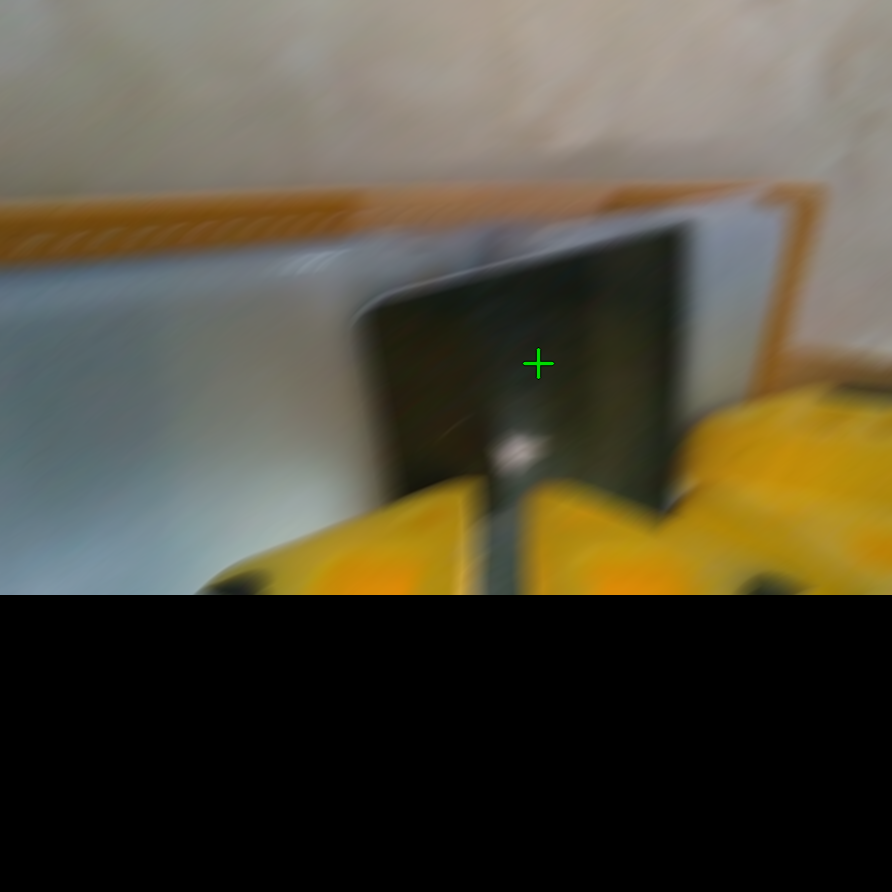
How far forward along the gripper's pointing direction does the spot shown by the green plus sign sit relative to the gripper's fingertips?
Along where the gripper points, the separation between its tips and the spot shown by the green plus sign is 12 mm.
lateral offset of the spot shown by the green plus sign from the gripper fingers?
Measured sideways from the fingers, the position of the spot shown by the green plus sign is 6 mm to the right.
